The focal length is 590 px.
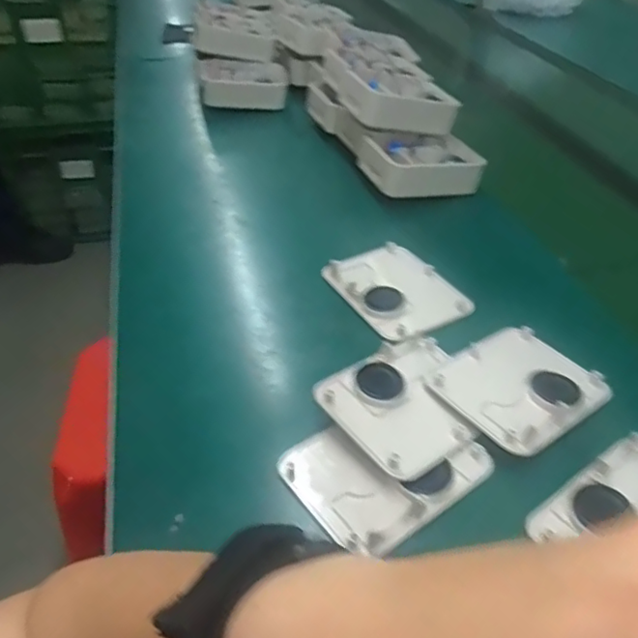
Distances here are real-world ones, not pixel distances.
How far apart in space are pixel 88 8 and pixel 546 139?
66.82 inches

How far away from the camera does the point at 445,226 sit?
74.0 cm

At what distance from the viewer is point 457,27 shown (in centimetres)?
153.2

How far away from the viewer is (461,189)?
714mm

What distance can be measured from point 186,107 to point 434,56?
909 mm

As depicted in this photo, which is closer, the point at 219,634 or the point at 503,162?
the point at 219,634

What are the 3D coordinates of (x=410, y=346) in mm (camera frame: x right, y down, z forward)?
(76, 23, 490)

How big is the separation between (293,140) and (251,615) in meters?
0.877

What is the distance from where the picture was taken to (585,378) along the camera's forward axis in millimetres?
469

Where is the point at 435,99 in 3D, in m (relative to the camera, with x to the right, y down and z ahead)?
(0.141, -0.267, 0.717)

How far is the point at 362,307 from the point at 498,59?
1247 millimetres

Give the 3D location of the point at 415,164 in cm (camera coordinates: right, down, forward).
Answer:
(10.9, -17.6, 67.3)

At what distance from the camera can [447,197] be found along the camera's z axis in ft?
2.383

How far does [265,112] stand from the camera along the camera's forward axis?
926 millimetres

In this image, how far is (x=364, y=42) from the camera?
2.880ft

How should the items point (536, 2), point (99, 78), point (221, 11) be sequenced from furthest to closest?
point (99, 78)
point (536, 2)
point (221, 11)

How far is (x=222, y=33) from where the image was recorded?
93.9cm

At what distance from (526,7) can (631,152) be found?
25.71 inches

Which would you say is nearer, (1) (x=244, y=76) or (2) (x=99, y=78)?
(1) (x=244, y=76)

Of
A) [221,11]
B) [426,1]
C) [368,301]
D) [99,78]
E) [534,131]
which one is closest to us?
[368,301]

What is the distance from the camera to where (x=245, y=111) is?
3.033ft

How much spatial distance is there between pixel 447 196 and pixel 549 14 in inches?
38.03

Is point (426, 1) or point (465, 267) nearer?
point (465, 267)
